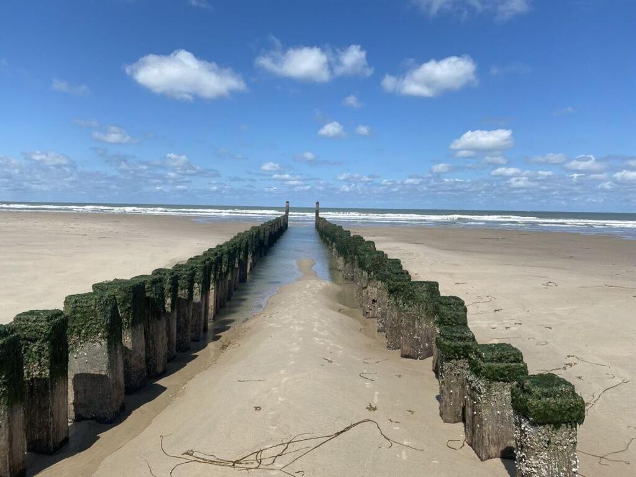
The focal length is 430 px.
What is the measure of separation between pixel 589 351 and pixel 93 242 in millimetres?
20743

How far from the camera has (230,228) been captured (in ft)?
124

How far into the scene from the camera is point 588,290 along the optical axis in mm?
11445

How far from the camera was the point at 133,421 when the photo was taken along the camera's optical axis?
531cm

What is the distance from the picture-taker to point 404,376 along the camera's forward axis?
6316mm

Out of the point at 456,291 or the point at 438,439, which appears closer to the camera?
the point at 438,439

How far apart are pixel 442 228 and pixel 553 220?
3363cm

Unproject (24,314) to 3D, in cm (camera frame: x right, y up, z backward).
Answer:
(-295, -76, -431)

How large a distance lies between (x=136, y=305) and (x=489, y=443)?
454cm

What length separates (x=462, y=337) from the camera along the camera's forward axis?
476 centimetres

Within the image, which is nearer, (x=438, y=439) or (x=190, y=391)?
(x=438, y=439)

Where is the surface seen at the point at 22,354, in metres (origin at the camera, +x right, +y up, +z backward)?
(-2.76, -1.08, -4.00)

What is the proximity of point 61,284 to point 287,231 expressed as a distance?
101ft

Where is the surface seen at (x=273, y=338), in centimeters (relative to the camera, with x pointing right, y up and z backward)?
(-81, -182, -784)

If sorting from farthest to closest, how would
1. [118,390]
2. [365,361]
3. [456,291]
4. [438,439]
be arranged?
[456,291] > [365,361] > [118,390] > [438,439]

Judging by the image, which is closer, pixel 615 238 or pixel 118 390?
pixel 118 390

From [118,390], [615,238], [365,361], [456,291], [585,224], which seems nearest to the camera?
[118,390]

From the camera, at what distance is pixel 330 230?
78.5 feet

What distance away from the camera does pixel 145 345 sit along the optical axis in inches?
254

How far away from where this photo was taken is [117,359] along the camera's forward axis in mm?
5281

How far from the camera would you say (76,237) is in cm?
2294

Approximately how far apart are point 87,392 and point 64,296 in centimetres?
611

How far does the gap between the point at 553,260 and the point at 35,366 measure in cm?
1995
